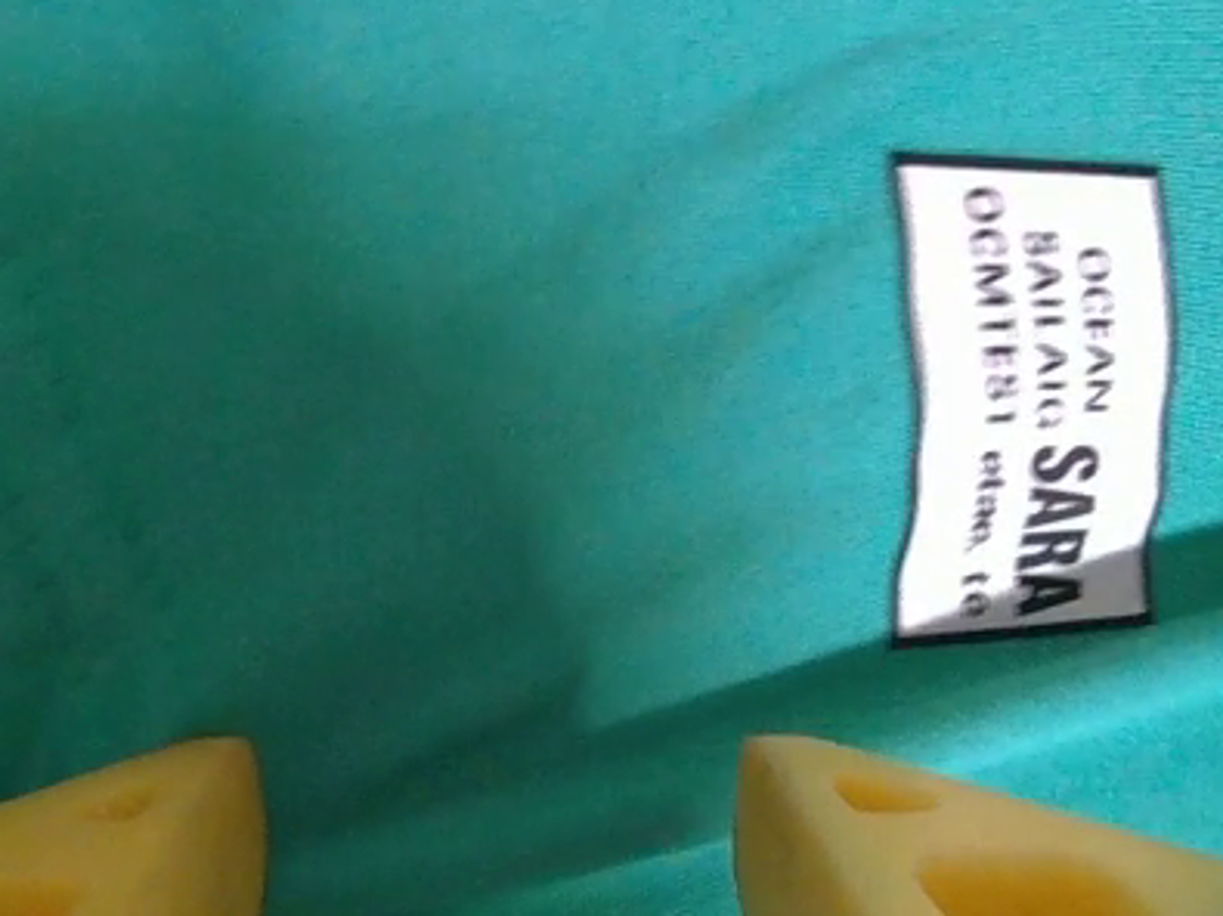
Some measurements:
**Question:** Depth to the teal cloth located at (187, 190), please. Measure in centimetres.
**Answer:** 10.0 centimetres

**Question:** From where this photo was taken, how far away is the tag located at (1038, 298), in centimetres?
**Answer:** 11.9 centimetres

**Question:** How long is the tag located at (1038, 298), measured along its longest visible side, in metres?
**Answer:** 0.047 metres

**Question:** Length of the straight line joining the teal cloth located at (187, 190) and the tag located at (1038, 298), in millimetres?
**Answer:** 83 millimetres

